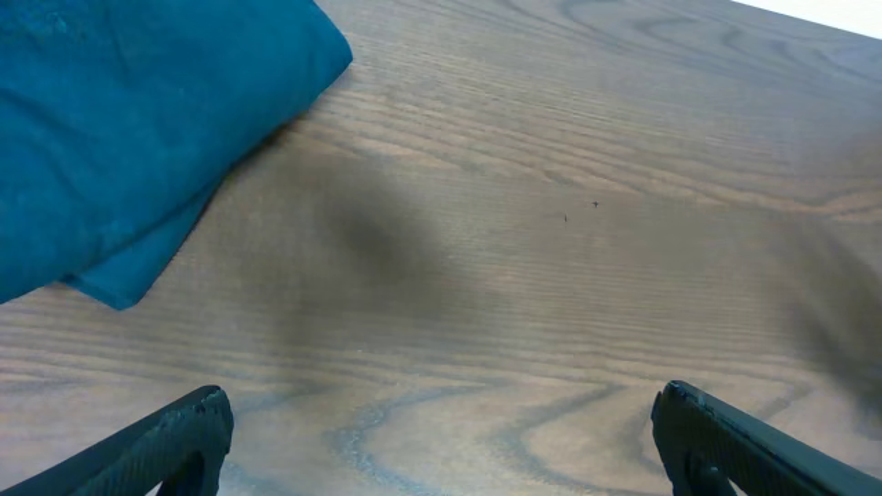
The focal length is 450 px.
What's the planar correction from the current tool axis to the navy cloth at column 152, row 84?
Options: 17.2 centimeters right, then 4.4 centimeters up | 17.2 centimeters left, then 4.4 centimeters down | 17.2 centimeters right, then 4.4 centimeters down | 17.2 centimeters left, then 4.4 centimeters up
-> 17.2 centimeters left, then 4.4 centimeters up
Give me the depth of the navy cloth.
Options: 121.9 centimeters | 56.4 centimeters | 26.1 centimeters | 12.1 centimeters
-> 26.1 centimeters
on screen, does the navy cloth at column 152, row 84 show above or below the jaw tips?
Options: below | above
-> above
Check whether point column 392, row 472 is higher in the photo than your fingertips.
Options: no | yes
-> no
